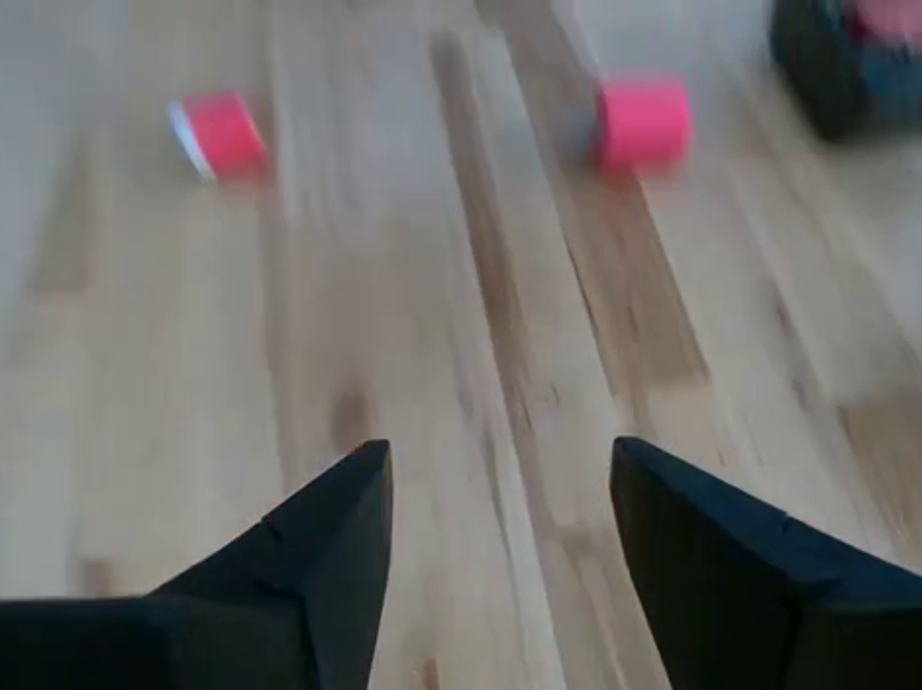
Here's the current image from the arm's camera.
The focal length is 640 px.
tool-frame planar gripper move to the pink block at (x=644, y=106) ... 76 mm right and 61 mm up.
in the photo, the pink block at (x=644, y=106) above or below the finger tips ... Above.
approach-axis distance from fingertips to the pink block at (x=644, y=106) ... 217 mm.
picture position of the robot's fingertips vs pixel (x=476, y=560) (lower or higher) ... Higher.
